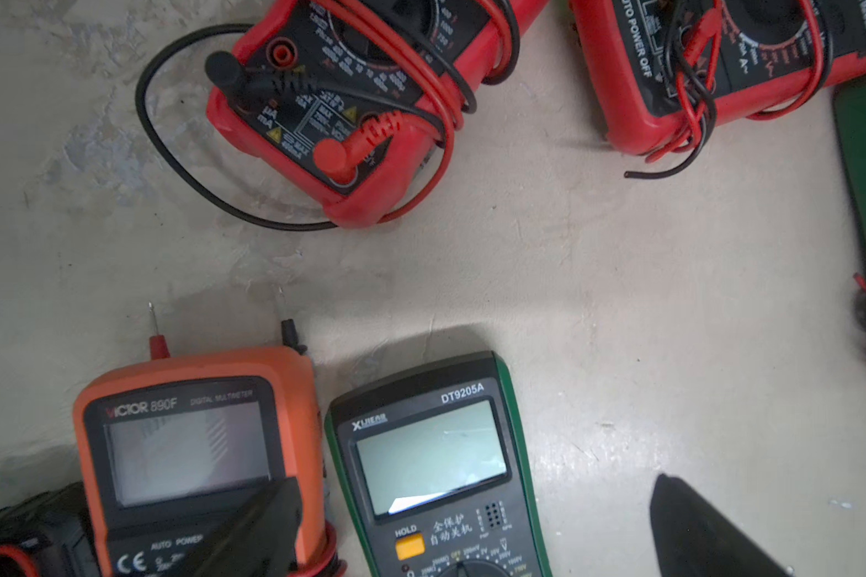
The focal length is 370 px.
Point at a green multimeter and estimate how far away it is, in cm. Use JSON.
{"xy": [426, 434], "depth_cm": 16.4}
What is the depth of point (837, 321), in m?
0.211
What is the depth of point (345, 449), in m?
0.161
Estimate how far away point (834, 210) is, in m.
0.209
